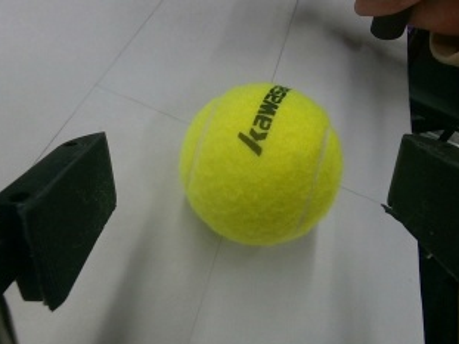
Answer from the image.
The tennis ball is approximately 2.4 inches in width.
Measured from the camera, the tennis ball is 4.1 inches away.
